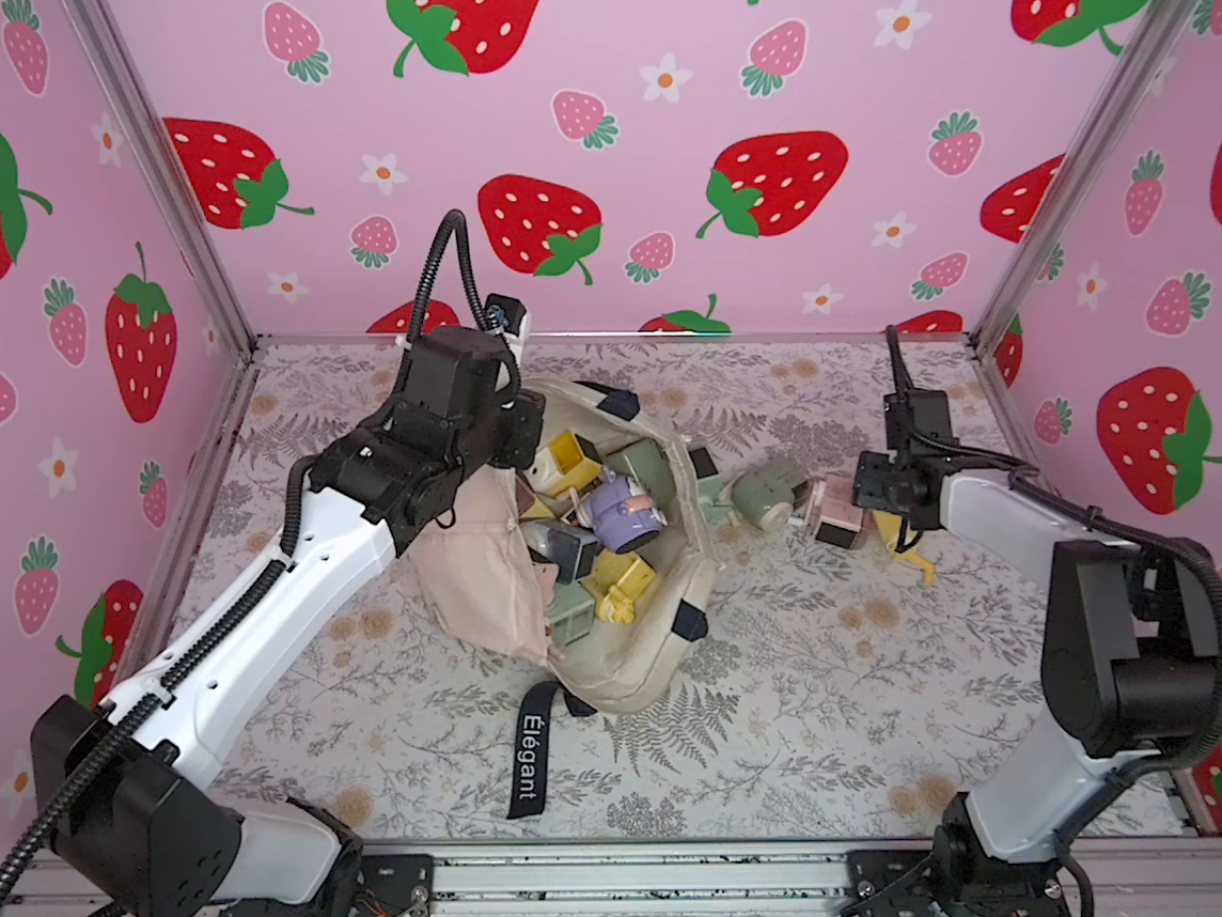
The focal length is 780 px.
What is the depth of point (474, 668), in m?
0.91
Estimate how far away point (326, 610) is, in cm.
49.3
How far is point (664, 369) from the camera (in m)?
1.21
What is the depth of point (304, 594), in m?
0.47
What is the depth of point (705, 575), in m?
0.81
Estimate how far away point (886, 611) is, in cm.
94.7
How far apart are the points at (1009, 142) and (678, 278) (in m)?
0.47
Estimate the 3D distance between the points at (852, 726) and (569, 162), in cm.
76.9
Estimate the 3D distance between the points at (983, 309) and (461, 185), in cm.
83.5
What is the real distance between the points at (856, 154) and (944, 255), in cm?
24.0
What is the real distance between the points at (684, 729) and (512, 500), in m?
0.33
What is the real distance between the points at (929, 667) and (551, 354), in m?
0.67
